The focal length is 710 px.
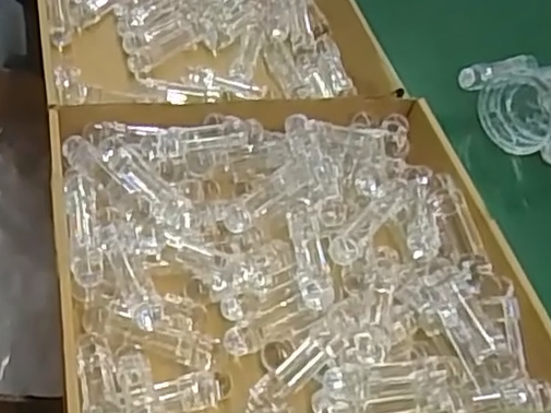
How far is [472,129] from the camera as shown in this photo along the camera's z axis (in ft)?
2.49

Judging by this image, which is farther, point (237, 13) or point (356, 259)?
point (237, 13)

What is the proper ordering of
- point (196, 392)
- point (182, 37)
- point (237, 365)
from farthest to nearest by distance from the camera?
point (182, 37), point (237, 365), point (196, 392)

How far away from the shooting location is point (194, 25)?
0.68 meters

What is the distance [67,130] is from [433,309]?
0.988 feet

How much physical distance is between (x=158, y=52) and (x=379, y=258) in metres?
0.29

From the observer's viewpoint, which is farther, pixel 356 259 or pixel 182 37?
pixel 182 37

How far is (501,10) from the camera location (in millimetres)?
1114

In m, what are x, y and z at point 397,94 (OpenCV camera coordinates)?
(0.103, -0.097, 0.628)

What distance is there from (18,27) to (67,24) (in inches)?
10.21

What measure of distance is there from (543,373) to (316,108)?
25.8cm

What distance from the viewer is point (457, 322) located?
1.708 feet

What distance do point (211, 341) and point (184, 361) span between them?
0.02m

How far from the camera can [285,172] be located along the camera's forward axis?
0.57m

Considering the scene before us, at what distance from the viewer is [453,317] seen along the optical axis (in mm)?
519

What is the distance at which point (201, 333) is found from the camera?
0.47 meters

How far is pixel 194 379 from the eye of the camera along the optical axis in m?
0.45

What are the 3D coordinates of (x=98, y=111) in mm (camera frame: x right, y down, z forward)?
(-140, -74, 546)

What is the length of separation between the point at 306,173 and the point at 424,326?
14.4cm

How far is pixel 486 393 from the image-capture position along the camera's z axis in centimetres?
48.0

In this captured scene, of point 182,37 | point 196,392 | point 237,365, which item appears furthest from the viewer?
point 182,37

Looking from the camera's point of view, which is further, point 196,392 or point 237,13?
point 237,13

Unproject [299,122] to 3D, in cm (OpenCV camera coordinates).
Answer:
(1.7, -6.6, 56.8)
